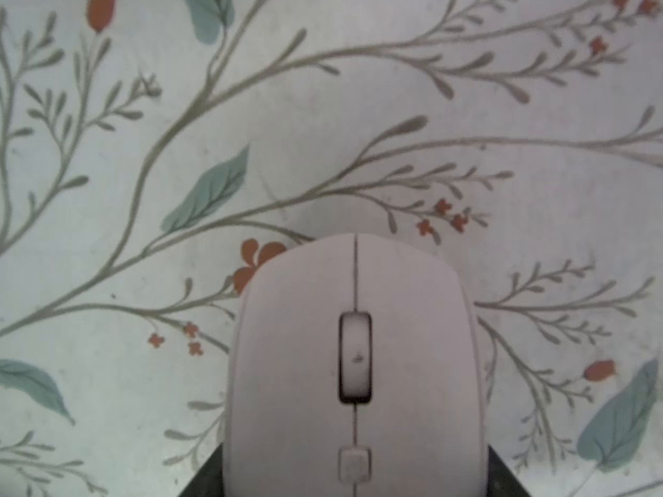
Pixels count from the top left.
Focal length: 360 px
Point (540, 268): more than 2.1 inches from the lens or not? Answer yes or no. Yes.
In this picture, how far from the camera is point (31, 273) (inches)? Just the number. 4.0
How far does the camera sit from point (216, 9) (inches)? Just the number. 3.5
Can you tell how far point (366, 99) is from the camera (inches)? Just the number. 3.5
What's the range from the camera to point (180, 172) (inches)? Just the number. 3.7
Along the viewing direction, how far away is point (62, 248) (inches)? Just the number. 3.9
